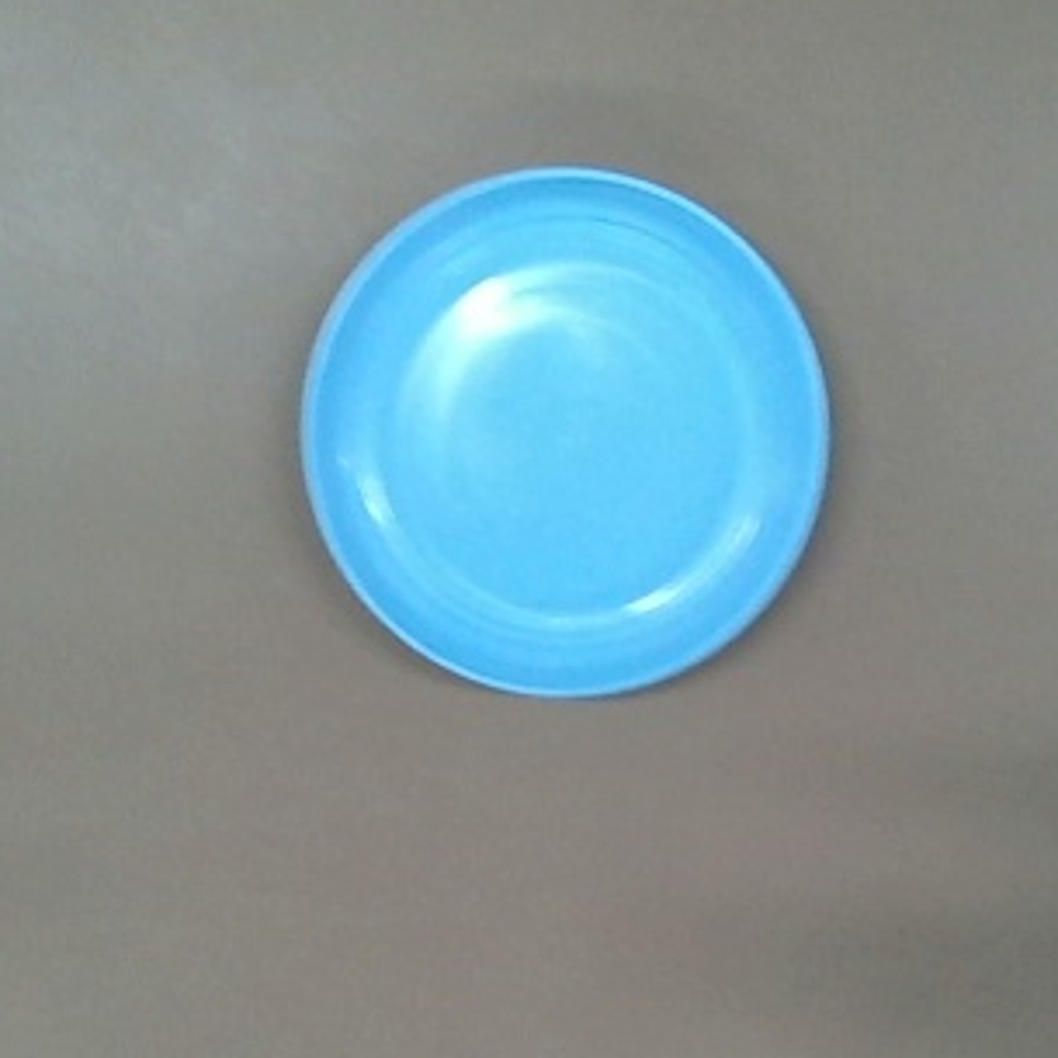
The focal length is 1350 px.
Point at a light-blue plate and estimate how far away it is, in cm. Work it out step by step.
Pixel: (563, 421)
Edges: (303, 433), (827, 433)
Apparent span = 827 - 303 = 524 px
True span ≈ 20.2 cm
Depth = focal length × true span / apparent span = 1350 × 20.2 / 524 = 52.0 cm
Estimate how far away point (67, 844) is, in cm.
58.5
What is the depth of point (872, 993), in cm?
57.7
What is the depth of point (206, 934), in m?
0.59
